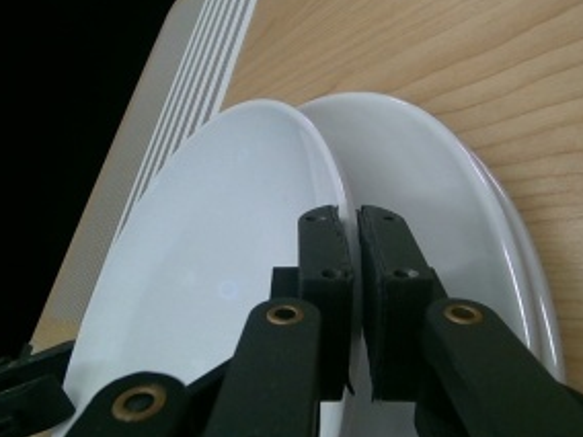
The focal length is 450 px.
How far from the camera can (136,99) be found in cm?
61.8

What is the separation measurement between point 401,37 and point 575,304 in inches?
5.26

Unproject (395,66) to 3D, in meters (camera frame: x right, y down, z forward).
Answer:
(0.044, -0.064, 0.185)

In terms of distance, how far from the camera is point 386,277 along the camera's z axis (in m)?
0.074

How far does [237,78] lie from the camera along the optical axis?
0.329 metres

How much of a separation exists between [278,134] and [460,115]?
0.067 meters

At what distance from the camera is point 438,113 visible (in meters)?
0.157

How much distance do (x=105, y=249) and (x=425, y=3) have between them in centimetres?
38.5

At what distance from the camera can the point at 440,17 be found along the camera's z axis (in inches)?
6.86

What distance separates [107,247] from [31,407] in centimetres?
25.7

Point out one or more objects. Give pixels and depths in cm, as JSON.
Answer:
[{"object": "top plate", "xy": [206, 269], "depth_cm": 20.8}]

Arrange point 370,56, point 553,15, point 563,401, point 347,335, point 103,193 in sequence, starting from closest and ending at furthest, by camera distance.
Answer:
1. point 563,401
2. point 347,335
3. point 553,15
4. point 370,56
5. point 103,193

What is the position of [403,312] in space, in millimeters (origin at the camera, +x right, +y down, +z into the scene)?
(19, 16, 74)

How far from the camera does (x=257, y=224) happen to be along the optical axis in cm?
19.1

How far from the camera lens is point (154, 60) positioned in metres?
0.614

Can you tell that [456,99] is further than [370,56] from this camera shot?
No

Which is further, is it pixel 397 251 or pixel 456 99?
pixel 456 99

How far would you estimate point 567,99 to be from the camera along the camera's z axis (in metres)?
0.120
